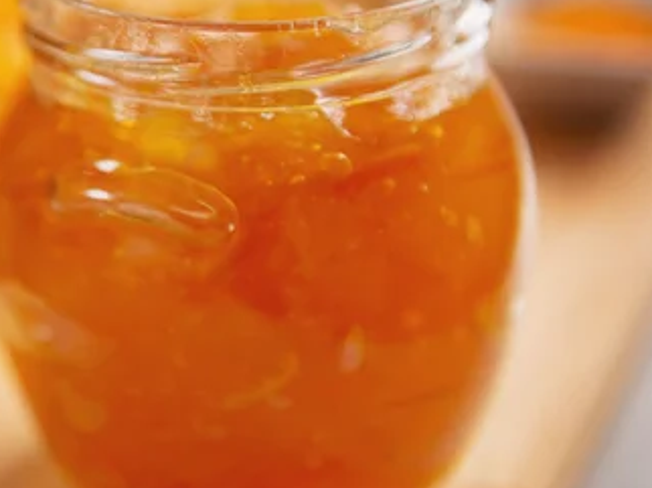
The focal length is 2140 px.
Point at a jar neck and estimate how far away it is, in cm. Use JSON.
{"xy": [256, 51], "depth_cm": 29.5}
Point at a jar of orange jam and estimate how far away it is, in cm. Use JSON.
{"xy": [258, 233], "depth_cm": 28.9}
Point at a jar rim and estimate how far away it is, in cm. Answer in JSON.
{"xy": [284, 25], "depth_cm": 28.9}
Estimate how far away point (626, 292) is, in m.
0.386
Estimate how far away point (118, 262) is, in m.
0.296
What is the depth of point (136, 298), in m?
0.294
